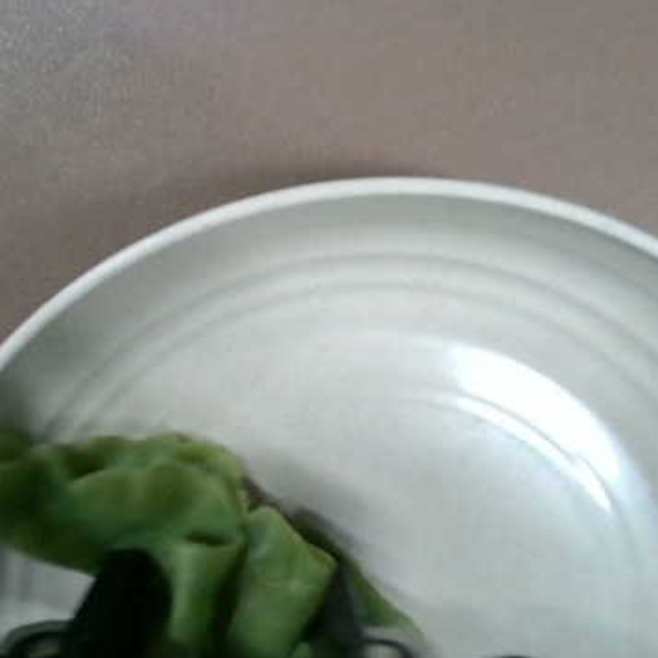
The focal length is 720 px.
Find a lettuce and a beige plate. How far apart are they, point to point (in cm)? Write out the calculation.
Lettuce: pixel (137, 522), depth ≈ 13.3 cm
Beige plate: pixel (505, 448), depth ≈ 14.8 cm
Offset across the image ≈ 7.4 cm
Depth offset = 14.8 − 13.3 = 1.5 cm
Straight-line distance = √(offset across the image² + depth offset²) = √(7.4² + 1.5²) = 7.6 cm
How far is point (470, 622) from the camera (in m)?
0.154
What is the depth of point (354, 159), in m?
0.145
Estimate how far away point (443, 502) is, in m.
0.150
